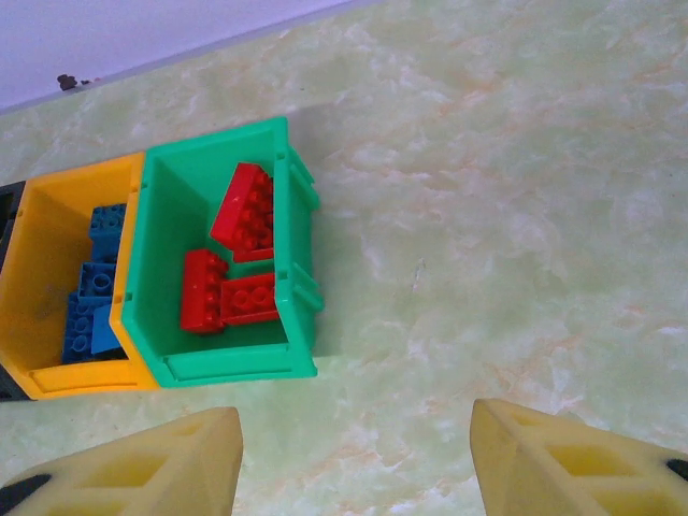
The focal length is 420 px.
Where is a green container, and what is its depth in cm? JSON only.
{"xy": [187, 174], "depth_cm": 34.8}
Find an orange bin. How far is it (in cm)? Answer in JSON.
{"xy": [48, 249], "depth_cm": 35.7}
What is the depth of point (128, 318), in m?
0.277
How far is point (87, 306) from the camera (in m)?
0.363
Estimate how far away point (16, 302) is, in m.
0.324
